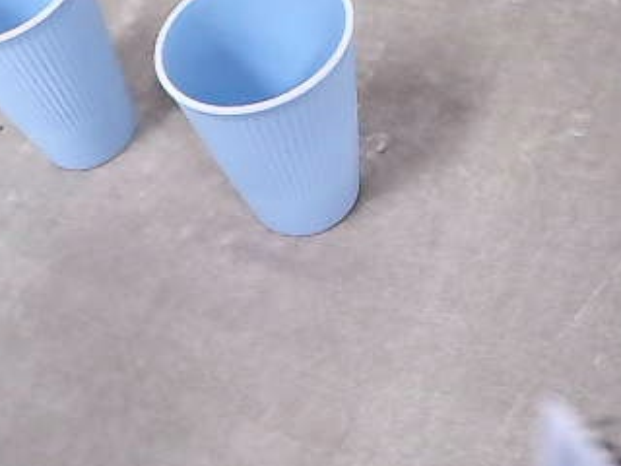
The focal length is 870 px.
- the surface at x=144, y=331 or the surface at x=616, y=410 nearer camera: the surface at x=616, y=410
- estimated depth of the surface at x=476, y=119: 44.4 cm
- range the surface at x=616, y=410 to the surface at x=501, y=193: 11.6 cm
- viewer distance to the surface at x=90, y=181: 47.8 cm
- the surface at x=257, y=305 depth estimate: 41.1 cm
